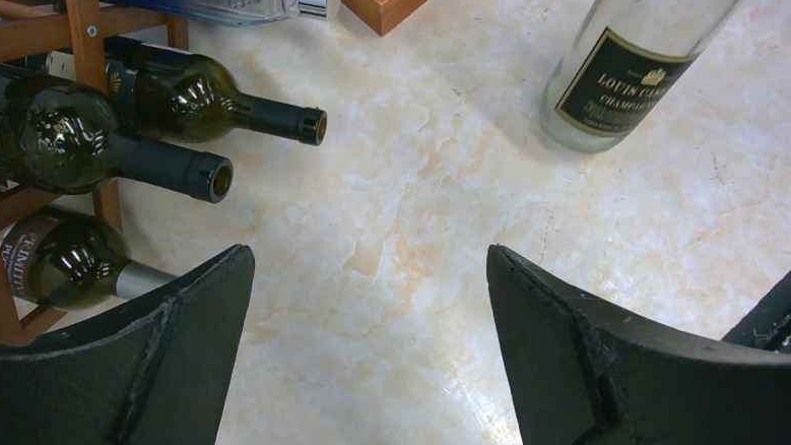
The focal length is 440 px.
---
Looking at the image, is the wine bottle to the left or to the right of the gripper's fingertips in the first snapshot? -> Right
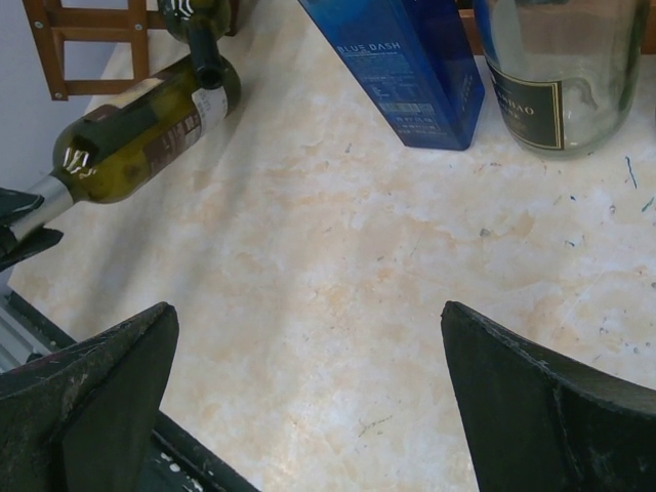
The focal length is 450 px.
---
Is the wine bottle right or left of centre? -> Left
